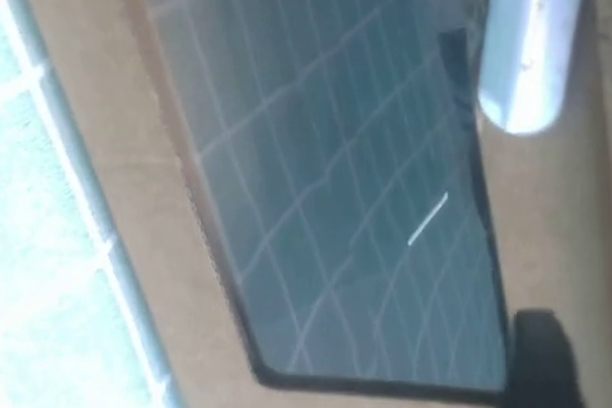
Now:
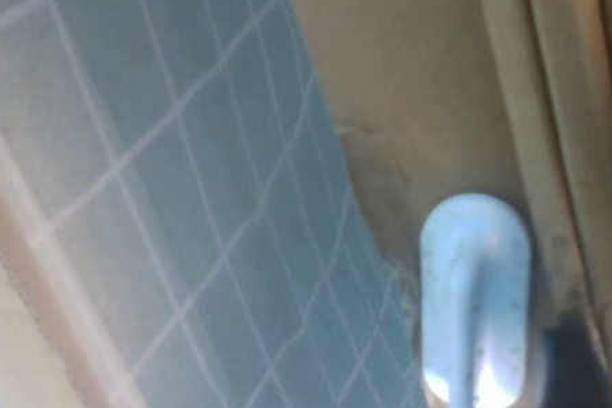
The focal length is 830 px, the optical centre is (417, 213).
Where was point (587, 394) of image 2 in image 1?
on the gripper
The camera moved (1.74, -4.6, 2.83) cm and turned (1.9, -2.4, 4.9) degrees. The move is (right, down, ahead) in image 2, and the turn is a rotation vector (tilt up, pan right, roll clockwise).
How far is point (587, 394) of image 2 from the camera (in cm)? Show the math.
Match in image 1: it moves with the camera, so can't triangulate
Depth by eye ≈ 8.8 cm
